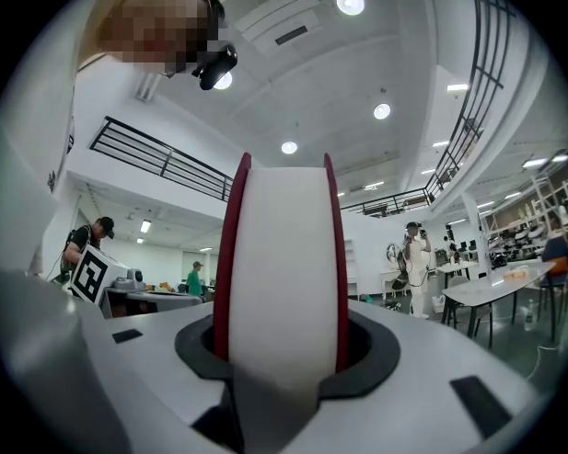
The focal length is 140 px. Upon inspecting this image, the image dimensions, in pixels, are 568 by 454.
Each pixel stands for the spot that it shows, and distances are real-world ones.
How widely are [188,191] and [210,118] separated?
9.917 ft

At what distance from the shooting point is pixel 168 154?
2291 millimetres

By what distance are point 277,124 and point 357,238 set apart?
4.80m

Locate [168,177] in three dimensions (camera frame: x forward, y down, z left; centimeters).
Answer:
(241.7, -107.3, 251.5)

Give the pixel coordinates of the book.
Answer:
[284, 260]

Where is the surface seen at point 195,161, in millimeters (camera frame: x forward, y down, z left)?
(2886, -1610, 2157)

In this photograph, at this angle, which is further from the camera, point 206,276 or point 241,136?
point 206,276

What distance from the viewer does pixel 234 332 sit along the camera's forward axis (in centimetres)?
11.4

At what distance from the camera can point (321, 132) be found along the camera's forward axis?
4748 millimetres

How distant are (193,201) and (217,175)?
4.518 feet

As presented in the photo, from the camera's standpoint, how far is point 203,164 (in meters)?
3.06

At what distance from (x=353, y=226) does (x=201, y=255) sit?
27.230 feet

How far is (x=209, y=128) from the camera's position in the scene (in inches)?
148.71

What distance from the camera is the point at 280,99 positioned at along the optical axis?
11.288 feet

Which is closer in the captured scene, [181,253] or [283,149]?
[283,149]

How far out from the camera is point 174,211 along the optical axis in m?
2.51

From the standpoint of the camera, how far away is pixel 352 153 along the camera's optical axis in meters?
5.68

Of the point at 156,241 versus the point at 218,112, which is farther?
the point at 156,241
